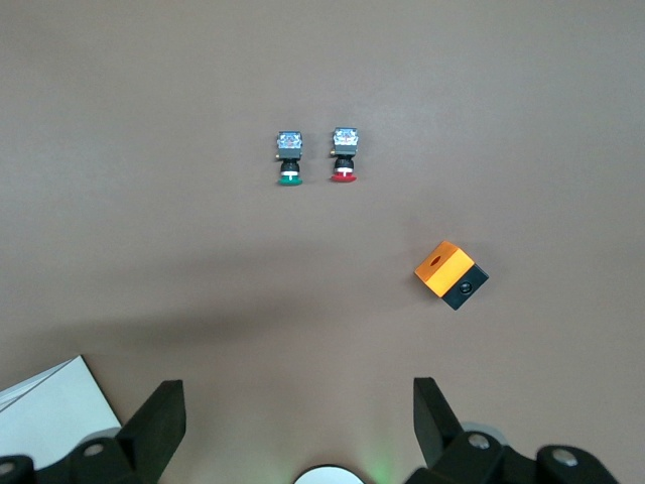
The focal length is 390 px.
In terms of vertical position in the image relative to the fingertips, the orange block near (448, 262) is further up.
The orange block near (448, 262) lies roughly 45 cm from the fingertips.
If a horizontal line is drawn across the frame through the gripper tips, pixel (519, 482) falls below it.
